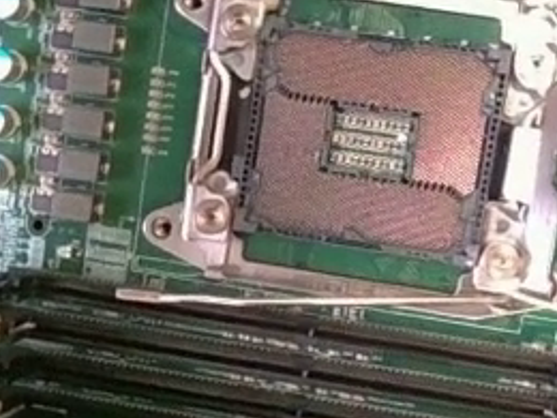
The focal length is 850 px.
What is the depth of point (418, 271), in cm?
20.5
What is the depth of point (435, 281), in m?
0.204
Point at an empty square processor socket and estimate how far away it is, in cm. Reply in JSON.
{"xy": [365, 142], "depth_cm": 20.3}
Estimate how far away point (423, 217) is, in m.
0.202
